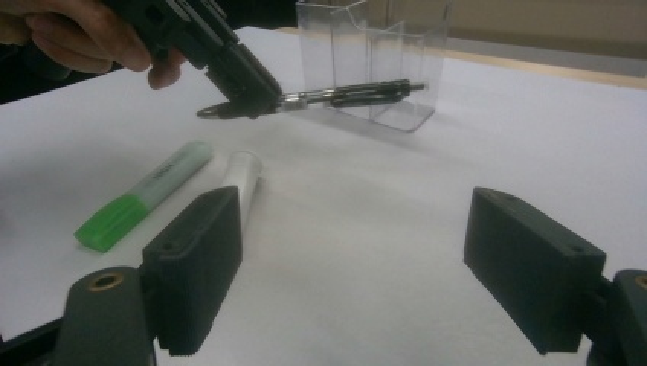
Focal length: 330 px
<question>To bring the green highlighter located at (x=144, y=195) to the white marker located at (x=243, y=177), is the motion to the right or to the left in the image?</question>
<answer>Right</answer>
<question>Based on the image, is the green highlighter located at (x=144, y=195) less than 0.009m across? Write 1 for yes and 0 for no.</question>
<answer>0</answer>
